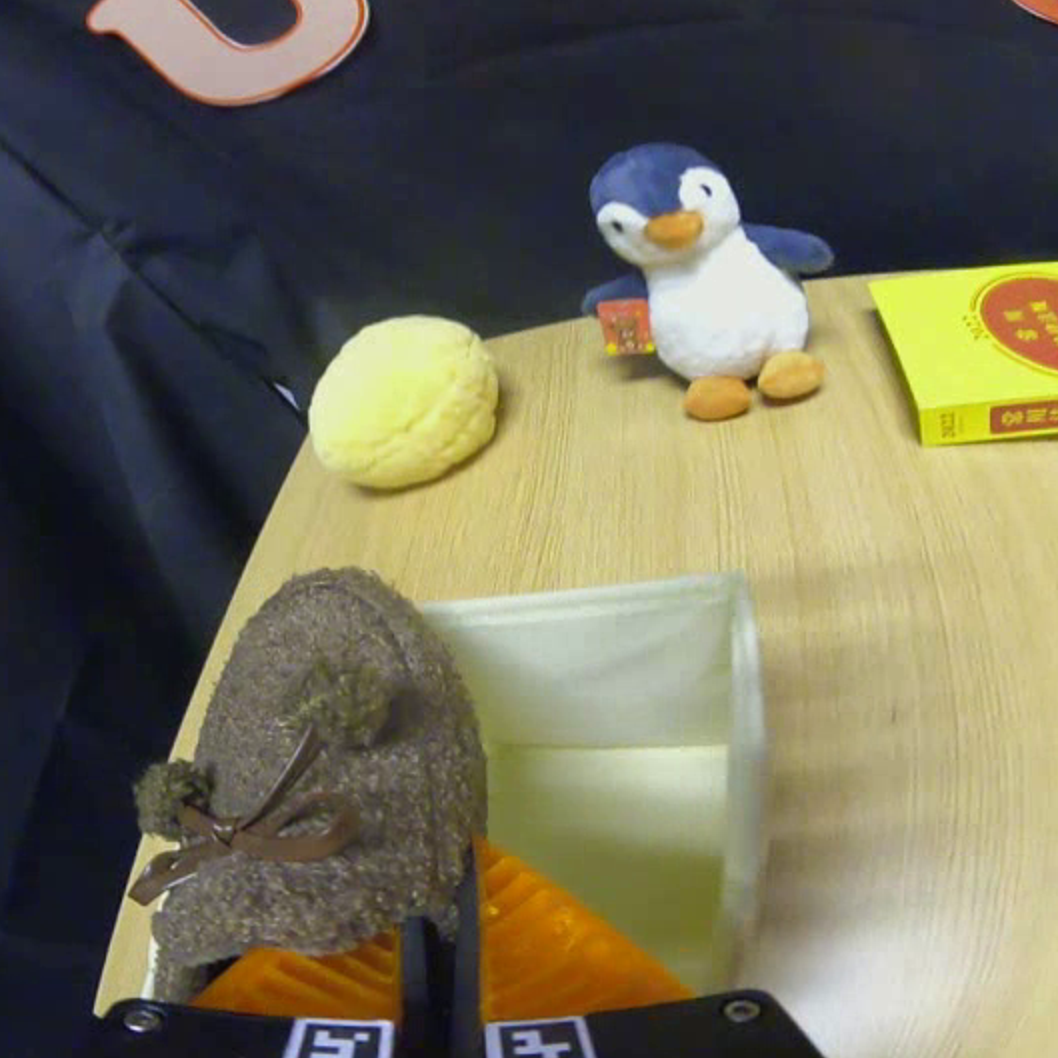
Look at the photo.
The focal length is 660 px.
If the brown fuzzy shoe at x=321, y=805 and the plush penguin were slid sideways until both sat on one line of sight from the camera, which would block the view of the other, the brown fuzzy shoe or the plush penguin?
The brown fuzzy shoe
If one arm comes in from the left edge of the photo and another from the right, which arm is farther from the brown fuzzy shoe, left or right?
Right
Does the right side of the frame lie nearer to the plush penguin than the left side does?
Yes
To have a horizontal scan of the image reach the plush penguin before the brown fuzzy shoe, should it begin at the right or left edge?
Right
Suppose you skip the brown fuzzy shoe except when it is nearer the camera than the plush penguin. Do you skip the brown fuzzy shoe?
No
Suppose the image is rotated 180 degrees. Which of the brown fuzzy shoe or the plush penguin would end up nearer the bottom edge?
The plush penguin
